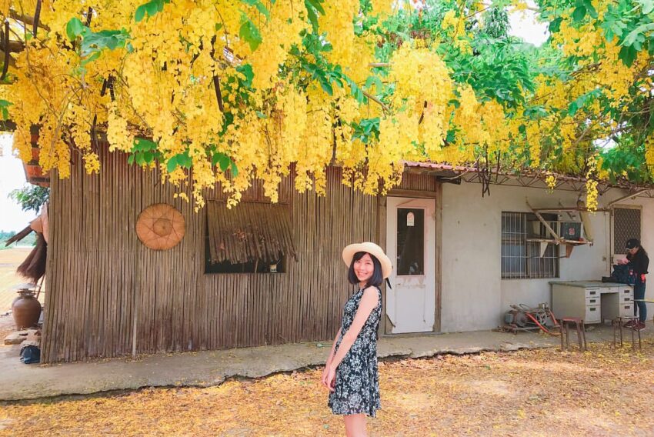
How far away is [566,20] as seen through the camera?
4.51 meters

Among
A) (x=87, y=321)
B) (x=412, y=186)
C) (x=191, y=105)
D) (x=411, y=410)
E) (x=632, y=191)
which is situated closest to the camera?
(x=191, y=105)

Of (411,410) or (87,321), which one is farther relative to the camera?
(87,321)

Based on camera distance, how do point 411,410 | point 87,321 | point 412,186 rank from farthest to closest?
1. point 412,186
2. point 87,321
3. point 411,410

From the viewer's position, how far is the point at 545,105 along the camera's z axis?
19.3 feet

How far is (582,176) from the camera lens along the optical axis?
7980 mm

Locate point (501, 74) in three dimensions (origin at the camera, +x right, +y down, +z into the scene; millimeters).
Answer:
(1668, -1381, 4617)

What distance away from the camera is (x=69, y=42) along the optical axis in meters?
2.87

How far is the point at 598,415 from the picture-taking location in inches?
161

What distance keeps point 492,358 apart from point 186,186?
429 centimetres

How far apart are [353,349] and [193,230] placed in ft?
11.1

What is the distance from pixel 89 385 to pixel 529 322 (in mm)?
6160

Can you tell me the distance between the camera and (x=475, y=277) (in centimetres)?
737

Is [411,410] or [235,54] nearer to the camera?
[235,54]

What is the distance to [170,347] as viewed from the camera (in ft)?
17.9

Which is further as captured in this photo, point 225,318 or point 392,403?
point 225,318

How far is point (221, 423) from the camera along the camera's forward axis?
379cm

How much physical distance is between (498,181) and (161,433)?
6038mm

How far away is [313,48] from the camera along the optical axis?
340 cm

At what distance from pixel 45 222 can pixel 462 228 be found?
5.77m

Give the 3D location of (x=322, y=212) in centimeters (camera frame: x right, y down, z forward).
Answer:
(-6, -8, 631)

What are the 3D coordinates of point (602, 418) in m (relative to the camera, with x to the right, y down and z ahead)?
(2.30, 1.67, 4.03)

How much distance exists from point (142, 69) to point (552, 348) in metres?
6.26
